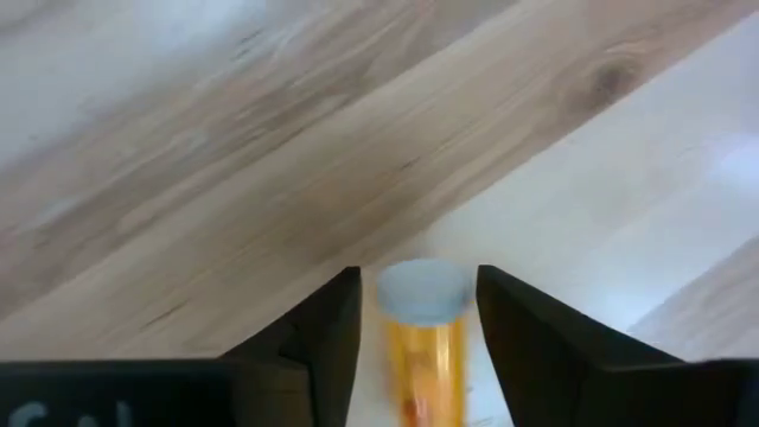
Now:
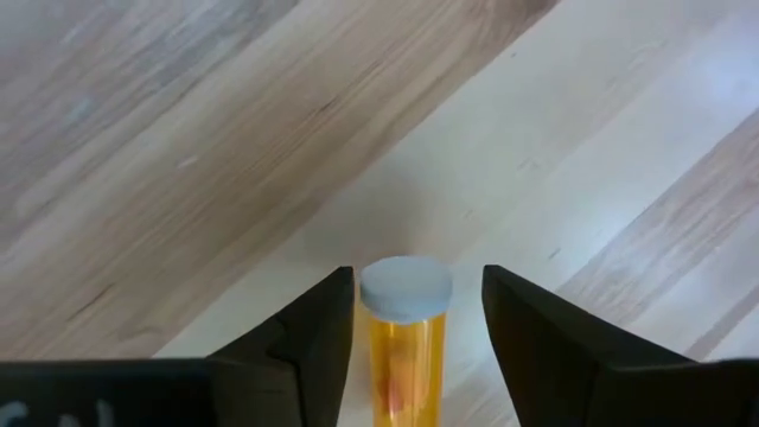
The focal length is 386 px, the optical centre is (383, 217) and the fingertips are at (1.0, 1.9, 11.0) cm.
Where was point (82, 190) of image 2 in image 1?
[182, 212]
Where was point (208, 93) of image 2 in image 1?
[307, 141]
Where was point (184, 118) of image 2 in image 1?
[283, 160]
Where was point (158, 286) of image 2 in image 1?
[231, 305]
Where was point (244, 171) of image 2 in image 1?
[326, 212]
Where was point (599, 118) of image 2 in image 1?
[648, 202]
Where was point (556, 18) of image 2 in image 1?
[616, 113]
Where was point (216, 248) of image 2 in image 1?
[292, 275]
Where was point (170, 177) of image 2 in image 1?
[261, 209]
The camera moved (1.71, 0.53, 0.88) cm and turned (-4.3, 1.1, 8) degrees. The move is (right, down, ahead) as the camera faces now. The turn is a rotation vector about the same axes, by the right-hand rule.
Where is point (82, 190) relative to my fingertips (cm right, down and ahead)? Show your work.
Same point in image 1: (182, 212)
Lens distortion: small
Corrected for the turn = (182, 212) rotated by (4.3, -1.1, -8) degrees = (172, 212)
Disparity in x = 172 - 82 = 90 px
Pixels from centre = 172 - 383 = -211 px
Depth = (focal length × move right - pixels from centre × move ahead) / disparity = (386 × 1.71 - (-211) × 0.88) / 90 = (660.06 - (-185.68)) / 90 = 845.74 / 90 = 9.4 cm
Right of the camera = (x - centre x) × depth / focal length = (82 - 383) × 9.4 / 386 = -7.3 cm
Down from the camera = (y - centre y) × depth / focal length = (190 - 217) × 9.4 / 386 = -0.7 cm
From the fingertips = (right, down, depth) - fingertips = (-7.3, -0.7, 9.4) - (1.0, 1.9, 11.0) = (-8.3, -2.6, -1.6) cm
Between the fingers? no
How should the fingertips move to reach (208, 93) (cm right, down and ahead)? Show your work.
Same point in image 1: (307, 141)
Lens distortion: small
Corrected for the turn = (307, 141) rotated by (4.3, -1.1, -8) degrees = (286, 122)
Disparity in x = 286 - 208 = 78 px
Pixels from centre = 286 - 383 = -97 px
Depth = (focal length × move right - pixels from centre × move ahead) / disparity = (386 × 1.71 - (-97) × 0.88) / 78 = (660.06 - (-85.36)) / 78 = 745.42 / 78 = 9.6 cm
Right of the camera = (x - centre x) × depth / focal length = (208 - 383) × 9.6 / 386 = -4.4 cm
Down from the camera = (y - centre y) × depth / focal length = (93 - 217) × 9.6 / 386 = -3.1 cm
From the fingertips = (right, down, depth) - fingertips = (-4.4, -3.1, 9.6) - (1.0, 1.9, 11.0) = (-5.4, -5.0, -1.4) cm
Between the fingers? no
